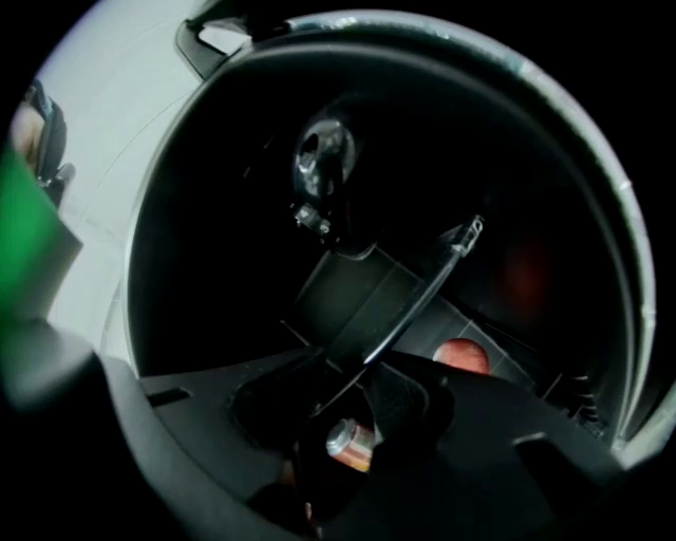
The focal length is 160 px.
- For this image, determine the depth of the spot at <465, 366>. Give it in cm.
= 14.8
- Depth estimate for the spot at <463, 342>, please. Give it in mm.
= 172
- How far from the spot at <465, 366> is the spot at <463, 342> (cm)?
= 3.3
